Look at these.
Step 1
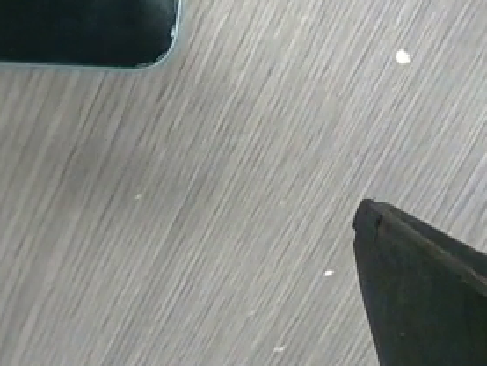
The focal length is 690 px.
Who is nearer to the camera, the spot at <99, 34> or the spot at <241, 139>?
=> The spot at <99, 34>.
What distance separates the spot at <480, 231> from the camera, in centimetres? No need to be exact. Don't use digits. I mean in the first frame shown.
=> Twenty-seven centimetres.
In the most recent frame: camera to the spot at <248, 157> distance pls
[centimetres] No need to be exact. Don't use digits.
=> Twenty-two centimetres.
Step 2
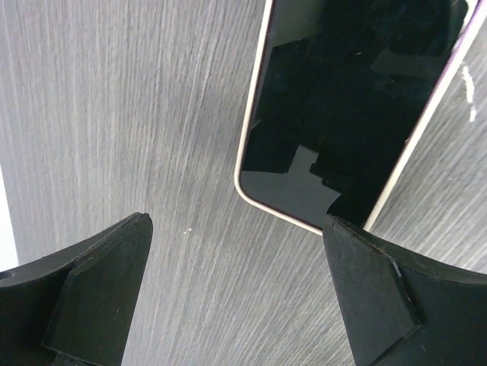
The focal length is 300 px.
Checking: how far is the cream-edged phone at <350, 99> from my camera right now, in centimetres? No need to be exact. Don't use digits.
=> Twelve centimetres.
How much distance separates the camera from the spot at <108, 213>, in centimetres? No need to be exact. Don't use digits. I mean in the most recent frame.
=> Twenty-five centimetres.
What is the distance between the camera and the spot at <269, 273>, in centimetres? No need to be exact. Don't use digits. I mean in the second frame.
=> Twenty centimetres.
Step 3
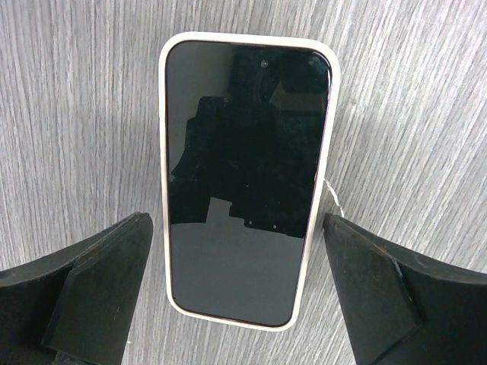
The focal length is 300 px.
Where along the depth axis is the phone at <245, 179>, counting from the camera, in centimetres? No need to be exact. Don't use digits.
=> Fourteen centimetres.
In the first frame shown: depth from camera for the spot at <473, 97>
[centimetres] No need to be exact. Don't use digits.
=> Twenty-four centimetres.
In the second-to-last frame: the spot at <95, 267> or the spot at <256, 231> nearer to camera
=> The spot at <95, 267>.
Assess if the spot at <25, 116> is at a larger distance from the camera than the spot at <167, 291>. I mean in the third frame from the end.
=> Nope.
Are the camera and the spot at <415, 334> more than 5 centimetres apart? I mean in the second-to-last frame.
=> Yep.
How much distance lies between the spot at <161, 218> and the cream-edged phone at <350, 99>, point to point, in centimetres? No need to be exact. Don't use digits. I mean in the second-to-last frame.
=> Sixteen centimetres.
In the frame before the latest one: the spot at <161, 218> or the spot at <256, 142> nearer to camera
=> The spot at <256, 142>.
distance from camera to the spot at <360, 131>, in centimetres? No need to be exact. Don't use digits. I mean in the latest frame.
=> Thirteen centimetres.
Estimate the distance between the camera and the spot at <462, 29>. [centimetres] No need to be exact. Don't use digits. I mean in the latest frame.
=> Eleven centimetres.
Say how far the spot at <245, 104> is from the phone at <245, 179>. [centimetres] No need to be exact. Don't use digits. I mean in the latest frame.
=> Three centimetres.
